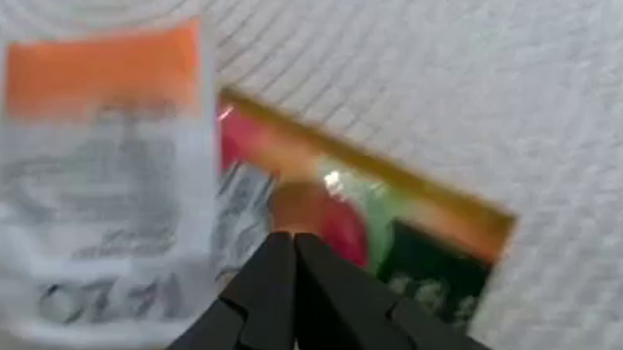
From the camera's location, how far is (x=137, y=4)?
0.477 feet

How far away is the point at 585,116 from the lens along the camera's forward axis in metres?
0.143

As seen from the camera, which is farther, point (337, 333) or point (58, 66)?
point (58, 66)

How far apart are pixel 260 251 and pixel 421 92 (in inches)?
2.82

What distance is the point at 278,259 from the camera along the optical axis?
9.0 cm

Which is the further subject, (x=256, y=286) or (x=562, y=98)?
(x=562, y=98)

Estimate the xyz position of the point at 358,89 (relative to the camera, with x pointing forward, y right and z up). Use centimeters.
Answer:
(14.3, 1.2, 2.3)

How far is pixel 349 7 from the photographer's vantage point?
14.7 centimetres

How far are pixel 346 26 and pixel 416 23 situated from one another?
0.019m

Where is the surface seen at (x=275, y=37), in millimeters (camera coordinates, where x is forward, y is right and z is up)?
(144, -10, 38)

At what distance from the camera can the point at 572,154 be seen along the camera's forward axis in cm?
14.1

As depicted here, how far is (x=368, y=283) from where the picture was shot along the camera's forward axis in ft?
0.267

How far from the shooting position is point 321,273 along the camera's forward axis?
84 millimetres

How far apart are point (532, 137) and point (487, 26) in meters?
0.032

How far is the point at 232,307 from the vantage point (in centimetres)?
7.1
